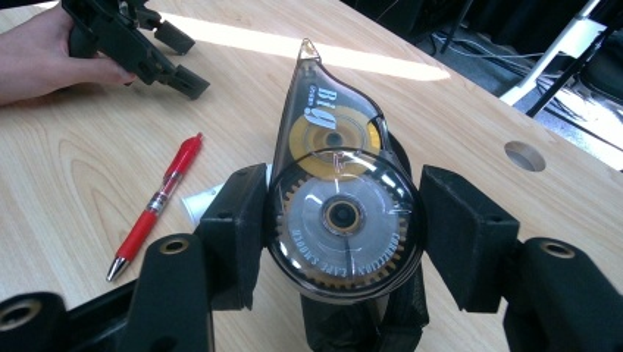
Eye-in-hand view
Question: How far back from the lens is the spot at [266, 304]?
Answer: 22.7 centimeters

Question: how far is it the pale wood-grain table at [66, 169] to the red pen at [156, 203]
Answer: 9.0 centimeters

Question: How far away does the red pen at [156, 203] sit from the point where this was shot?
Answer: 25.0 centimeters

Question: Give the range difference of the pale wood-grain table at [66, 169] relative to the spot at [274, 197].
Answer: 17.4 centimeters

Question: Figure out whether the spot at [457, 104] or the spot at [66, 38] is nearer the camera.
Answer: the spot at [66, 38]

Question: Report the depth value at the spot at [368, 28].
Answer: 51.6 centimeters

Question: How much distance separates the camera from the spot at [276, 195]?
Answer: 9.2 centimeters

